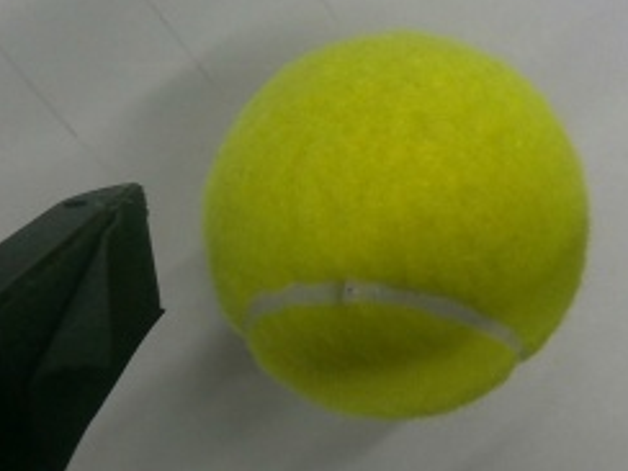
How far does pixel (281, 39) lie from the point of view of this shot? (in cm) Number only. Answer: 12.8
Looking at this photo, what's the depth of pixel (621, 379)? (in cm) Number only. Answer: 14.7
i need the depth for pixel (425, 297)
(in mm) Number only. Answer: 75
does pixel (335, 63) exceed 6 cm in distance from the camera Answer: Yep.
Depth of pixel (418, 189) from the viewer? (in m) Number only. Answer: 0.073
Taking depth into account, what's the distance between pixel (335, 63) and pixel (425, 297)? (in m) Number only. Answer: 0.038
